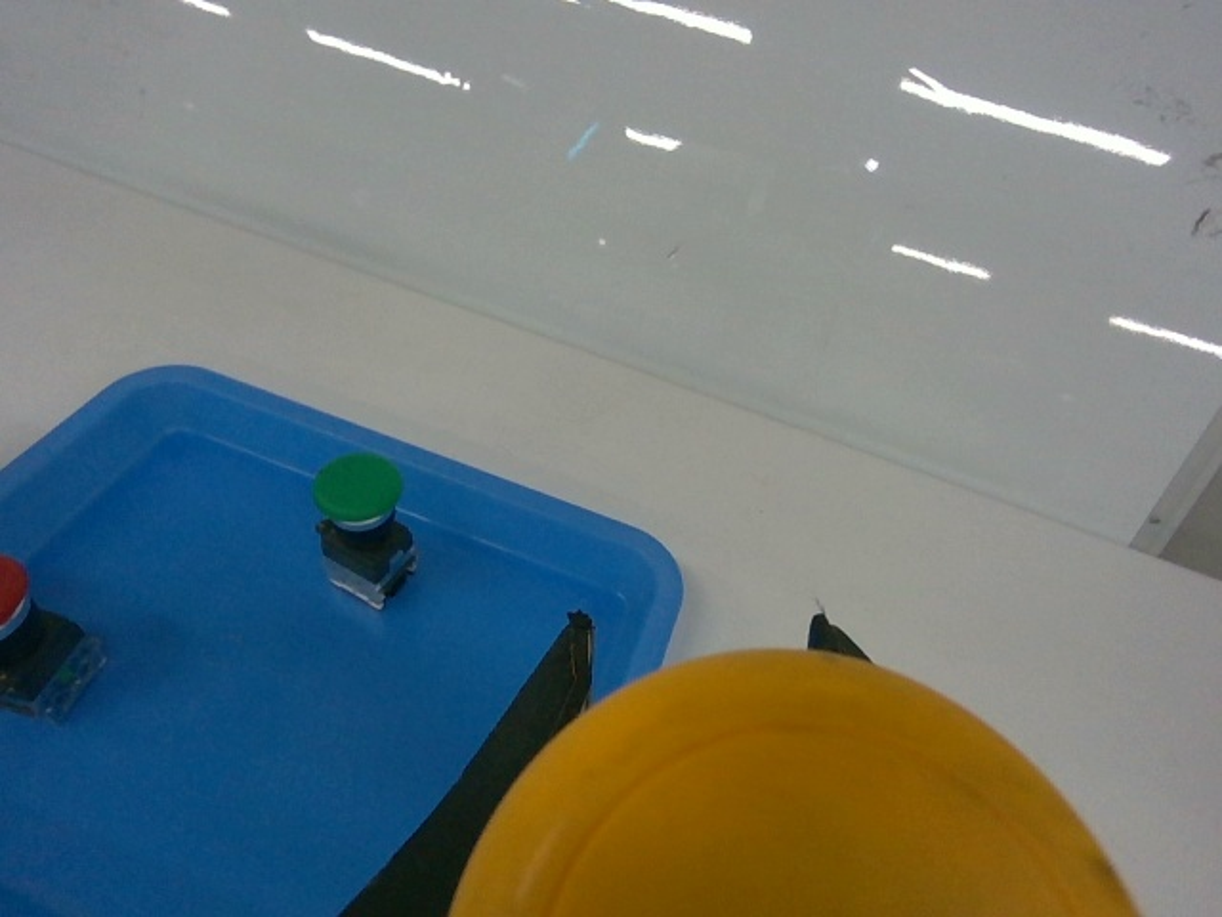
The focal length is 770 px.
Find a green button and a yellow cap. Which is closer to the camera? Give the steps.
Green button: at (358, 488), depth ~ 32.8 cm
Yellow cap: at (760, 782), depth ~ 6.5 cm
Compare the depths: 6.5 < 32.8
Closer: yellow cap
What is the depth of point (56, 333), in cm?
46.7
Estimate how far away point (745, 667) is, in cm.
7.5
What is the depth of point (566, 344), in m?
0.536
